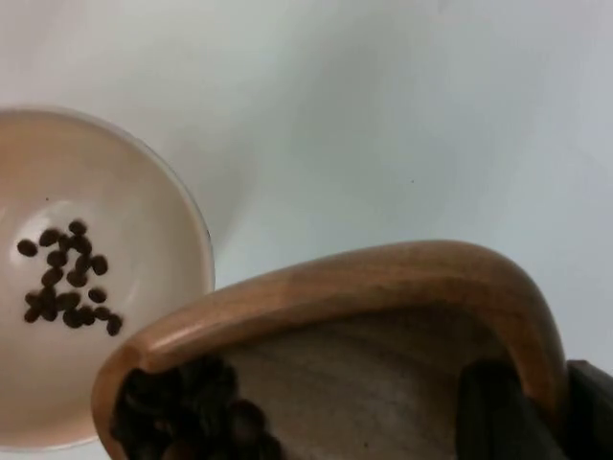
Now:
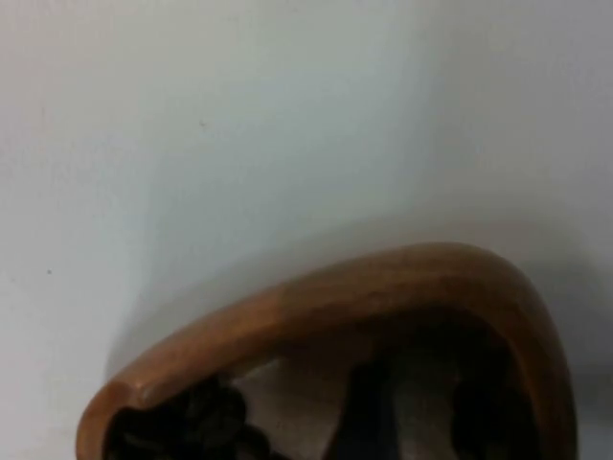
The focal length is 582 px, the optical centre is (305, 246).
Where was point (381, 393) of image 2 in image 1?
on the gripper
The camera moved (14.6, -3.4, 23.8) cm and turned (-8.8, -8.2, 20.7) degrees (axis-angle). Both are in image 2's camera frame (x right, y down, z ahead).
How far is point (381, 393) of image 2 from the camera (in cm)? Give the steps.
Match in image 1: it moves with the camera, so can't triangulate
Estimated depth ≈ 10.2 cm
